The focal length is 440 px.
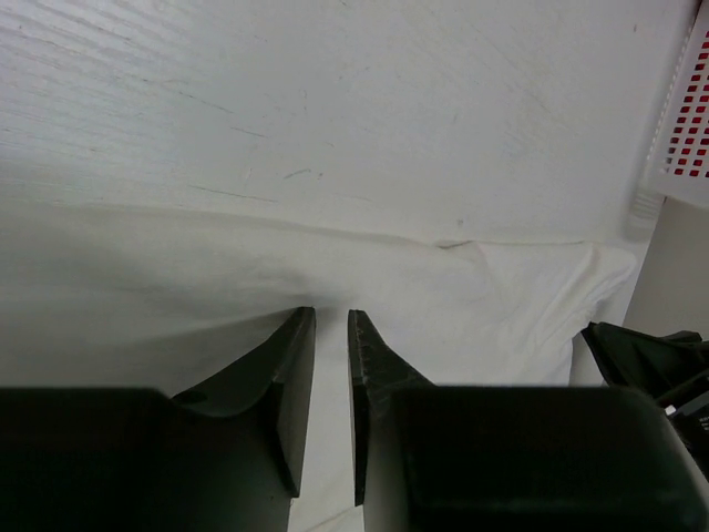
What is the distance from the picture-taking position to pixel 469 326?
0.856 ft

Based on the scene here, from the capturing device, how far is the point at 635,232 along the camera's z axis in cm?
54.4

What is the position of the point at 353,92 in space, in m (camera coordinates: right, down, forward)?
(0.003, -0.062, 0.150)

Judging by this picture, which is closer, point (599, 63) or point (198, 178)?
point (198, 178)

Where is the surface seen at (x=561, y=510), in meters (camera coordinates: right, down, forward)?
(0.014, 0.016, 0.029)

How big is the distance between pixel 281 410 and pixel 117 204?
67 mm

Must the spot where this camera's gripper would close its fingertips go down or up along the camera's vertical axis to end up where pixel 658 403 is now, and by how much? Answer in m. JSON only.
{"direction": "down", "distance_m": 0.105}

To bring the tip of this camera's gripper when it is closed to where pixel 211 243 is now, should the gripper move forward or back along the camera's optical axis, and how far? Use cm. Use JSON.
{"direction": "back", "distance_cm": 2.3}

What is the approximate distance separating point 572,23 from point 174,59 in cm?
24.6

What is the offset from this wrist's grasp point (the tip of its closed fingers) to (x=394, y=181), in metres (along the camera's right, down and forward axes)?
(0.025, -0.053, 0.030)

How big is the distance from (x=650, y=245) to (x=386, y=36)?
2.200 feet

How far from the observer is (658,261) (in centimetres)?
64.5

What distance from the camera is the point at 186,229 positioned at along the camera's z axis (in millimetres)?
120

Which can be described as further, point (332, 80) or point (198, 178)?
point (332, 80)

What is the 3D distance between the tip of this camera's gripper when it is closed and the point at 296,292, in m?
0.017

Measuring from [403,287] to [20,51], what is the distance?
155mm

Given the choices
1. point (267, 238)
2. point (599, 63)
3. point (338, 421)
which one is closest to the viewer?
point (267, 238)

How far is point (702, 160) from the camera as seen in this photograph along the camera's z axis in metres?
0.440

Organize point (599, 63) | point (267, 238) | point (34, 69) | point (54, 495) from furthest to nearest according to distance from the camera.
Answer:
point (599, 63) → point (267, 238) → point (34, 69) → point (54, 495)

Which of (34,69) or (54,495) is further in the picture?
(34,69)

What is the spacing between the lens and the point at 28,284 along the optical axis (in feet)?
0.320

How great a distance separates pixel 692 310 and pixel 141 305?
0.751m

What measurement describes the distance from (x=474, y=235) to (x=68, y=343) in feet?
0.650

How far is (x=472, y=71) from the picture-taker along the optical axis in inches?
7.72

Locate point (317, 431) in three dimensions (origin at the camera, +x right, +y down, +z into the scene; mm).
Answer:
(-12, 69, 186)

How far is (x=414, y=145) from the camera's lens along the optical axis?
0.597 feet

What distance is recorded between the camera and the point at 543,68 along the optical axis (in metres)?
0.243
